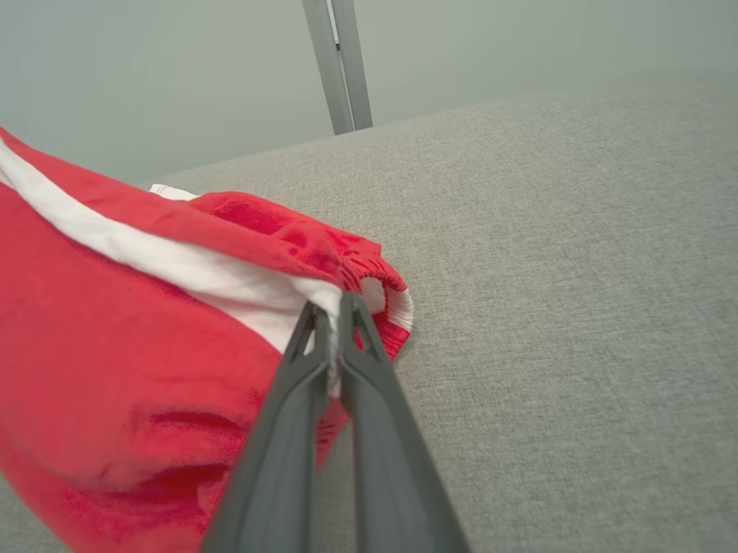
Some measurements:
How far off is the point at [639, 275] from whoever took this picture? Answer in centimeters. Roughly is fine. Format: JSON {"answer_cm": 19}
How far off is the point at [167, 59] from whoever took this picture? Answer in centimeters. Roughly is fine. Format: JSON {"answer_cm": 59}
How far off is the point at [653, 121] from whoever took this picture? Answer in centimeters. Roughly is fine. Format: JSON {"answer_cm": 30}
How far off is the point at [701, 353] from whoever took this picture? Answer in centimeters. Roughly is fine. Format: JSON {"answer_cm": 16}
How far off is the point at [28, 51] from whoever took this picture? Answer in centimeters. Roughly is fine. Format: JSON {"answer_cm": 56}
